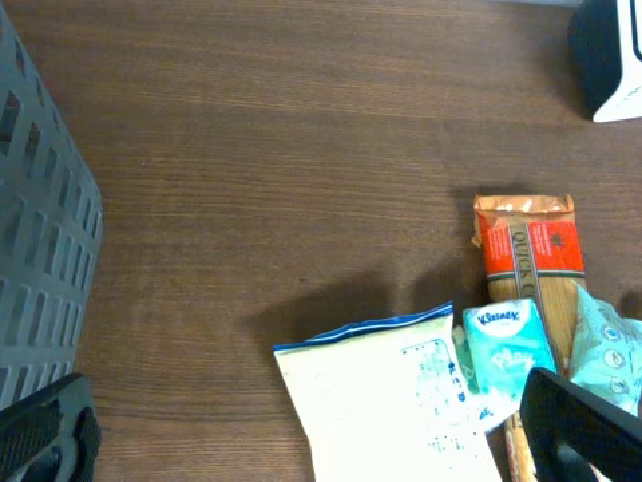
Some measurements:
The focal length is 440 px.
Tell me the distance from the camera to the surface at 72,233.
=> It's 11.1 inches away.
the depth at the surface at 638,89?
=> Roughly 15.9 inches from the viewpoint.
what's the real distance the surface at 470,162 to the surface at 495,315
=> About 6.3 inches, straight-line.
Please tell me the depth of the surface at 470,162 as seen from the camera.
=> 16.5 inches.
